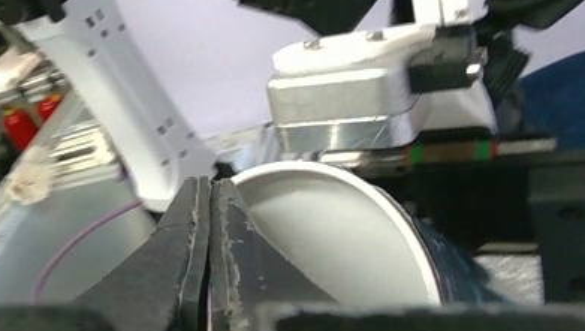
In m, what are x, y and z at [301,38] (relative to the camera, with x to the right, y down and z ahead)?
(0.010, -0.161, 0.811)

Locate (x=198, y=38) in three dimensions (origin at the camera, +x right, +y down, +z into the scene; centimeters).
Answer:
(-12.4, -16.6, 82.8)

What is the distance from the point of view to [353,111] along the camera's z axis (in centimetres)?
18.5

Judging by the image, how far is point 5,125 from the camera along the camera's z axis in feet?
9.178

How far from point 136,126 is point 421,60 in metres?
0.358

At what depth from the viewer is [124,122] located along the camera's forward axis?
500 mm

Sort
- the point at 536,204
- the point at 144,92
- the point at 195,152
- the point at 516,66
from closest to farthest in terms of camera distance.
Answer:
the point at 536,204 → the point at 516,66 → the point at 144,92 → the point at 195,152

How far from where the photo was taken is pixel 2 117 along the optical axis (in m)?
2.803

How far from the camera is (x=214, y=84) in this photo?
0.873 metres

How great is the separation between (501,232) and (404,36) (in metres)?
0.103

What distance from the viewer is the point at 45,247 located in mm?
867

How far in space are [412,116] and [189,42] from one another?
687mm

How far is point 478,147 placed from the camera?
0.225 meters

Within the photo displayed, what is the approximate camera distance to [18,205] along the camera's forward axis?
39.09 inches

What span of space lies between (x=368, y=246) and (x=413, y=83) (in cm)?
5.7

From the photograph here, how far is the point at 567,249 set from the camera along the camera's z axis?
220 millimetres

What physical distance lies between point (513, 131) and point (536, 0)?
0.159 feet

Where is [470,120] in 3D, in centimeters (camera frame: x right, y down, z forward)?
(5.8, -1.5, 22.2)

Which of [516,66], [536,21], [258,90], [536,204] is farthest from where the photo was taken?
[258,90]

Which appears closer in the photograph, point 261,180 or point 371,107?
point 261,180

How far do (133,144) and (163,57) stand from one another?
14.38 inches

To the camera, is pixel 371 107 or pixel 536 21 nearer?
pixel 371 107

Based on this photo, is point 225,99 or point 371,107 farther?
point 225,99
